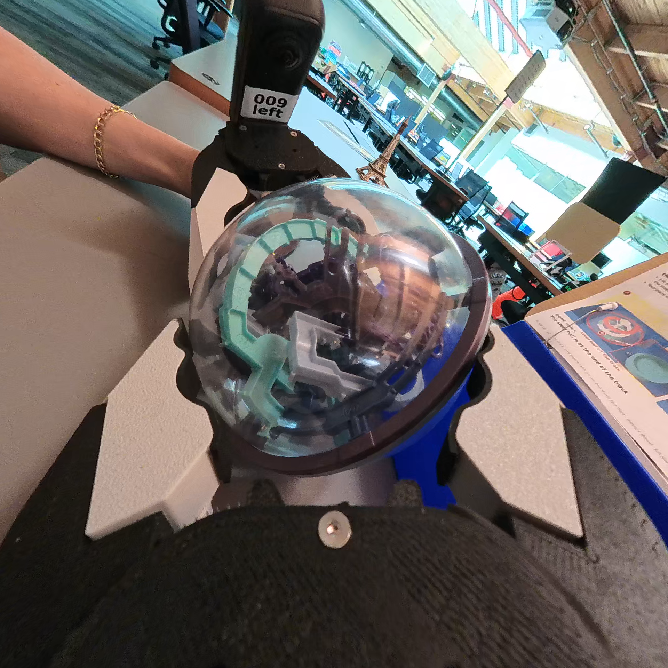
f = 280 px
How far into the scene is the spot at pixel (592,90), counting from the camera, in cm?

459.1cm.

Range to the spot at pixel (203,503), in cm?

6.8cm.

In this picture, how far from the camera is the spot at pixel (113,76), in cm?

210.6cm.

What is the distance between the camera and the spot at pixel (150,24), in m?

3.474m.

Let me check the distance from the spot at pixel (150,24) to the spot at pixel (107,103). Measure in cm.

528.0cm.

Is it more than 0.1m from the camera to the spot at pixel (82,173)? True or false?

True.

